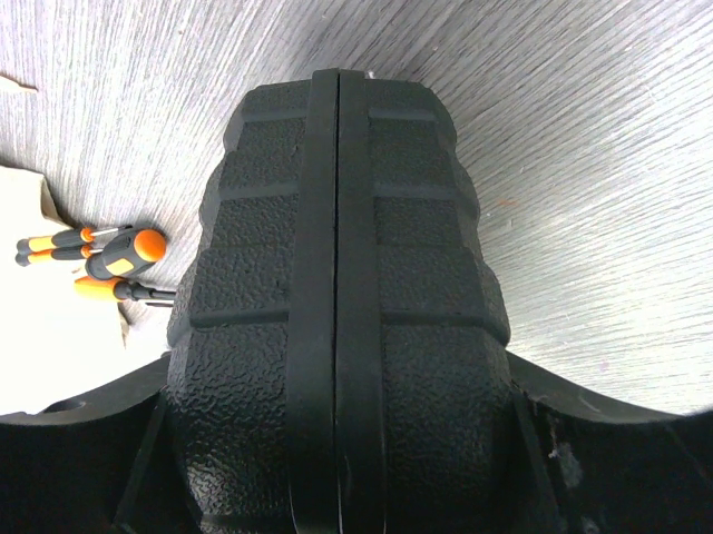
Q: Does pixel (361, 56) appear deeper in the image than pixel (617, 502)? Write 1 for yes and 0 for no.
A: 1
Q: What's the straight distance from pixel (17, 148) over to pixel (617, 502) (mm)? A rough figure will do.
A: 398
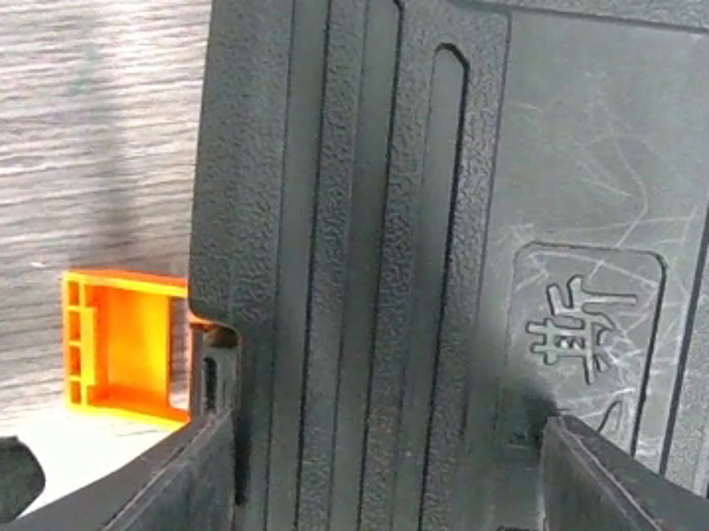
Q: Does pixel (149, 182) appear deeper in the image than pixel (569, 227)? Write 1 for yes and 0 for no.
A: 1
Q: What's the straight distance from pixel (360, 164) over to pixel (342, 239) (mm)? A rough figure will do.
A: 13
